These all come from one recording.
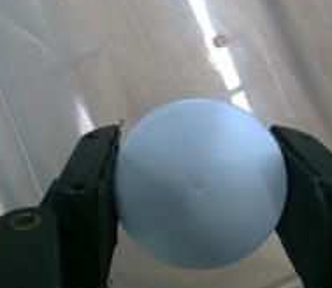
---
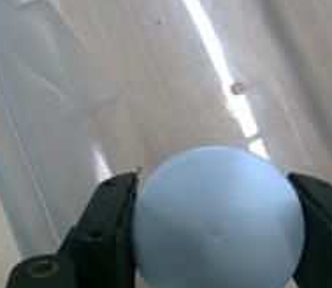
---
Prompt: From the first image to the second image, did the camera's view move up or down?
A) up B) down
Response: A)

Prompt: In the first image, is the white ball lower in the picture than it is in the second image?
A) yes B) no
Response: B)

